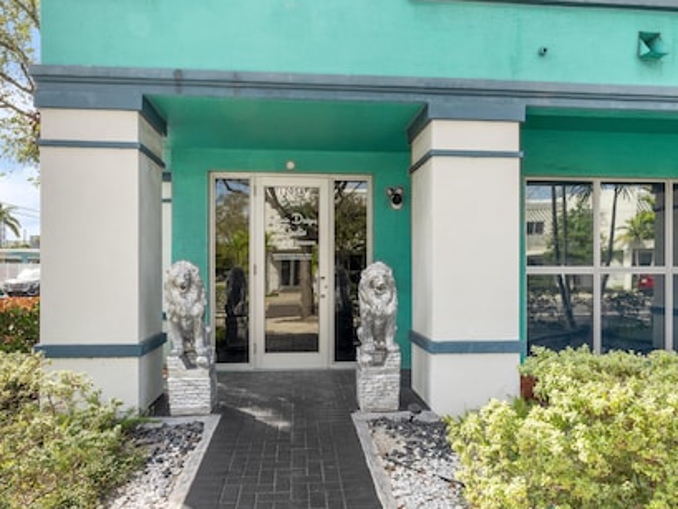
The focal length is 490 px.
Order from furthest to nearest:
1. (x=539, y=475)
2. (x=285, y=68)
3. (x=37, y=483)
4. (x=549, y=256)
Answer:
(x=549, y=256) → (x=285, y=68) → (x=37, y=483) → (x=539, y=475)

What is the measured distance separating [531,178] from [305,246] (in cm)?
311

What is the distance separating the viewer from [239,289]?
670 cm

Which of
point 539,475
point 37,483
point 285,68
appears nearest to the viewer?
point 539,475

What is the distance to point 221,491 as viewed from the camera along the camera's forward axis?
350 cm

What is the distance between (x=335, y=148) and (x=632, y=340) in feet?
15.5

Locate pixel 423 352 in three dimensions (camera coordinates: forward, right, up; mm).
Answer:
(5188, 892, -1025)

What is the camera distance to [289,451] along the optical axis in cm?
414

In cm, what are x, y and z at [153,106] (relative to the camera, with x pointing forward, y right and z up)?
(496, -187, 149)

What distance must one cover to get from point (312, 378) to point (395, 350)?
5.47 feet

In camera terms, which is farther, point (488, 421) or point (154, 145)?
point (154, 145)

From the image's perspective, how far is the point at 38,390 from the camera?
328cm

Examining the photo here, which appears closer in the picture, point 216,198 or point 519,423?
point 519,423

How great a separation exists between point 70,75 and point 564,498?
4.99 metres

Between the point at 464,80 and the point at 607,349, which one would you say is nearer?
the point at 464,80

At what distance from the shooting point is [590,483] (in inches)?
83.5

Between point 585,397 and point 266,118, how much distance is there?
4.21 metres

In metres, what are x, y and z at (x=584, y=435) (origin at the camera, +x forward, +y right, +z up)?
(2.09, 1.04, -0.76)

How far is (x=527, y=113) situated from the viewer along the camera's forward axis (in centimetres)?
518

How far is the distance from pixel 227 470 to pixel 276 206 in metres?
3.69

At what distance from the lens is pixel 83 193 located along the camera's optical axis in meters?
4.57

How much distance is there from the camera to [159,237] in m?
5.33

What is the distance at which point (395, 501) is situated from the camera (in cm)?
334
